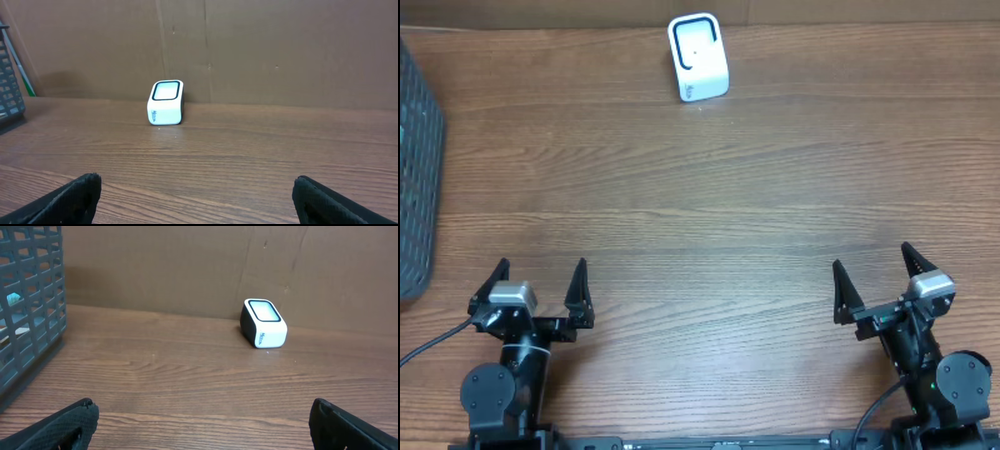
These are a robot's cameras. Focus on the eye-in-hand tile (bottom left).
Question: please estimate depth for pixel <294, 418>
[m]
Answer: I'd say 0.322 meters.

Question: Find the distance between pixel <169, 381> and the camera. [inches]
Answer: About 14.2 inches from the camera.

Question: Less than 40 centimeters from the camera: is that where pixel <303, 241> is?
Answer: No

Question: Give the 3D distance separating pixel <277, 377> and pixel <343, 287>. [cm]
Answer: Looks like 41.9 centimeters.

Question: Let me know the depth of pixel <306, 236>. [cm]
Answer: It's about 54.0 centimeters away.

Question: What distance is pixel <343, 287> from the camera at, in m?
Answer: I'd estimate 0.614 meters.

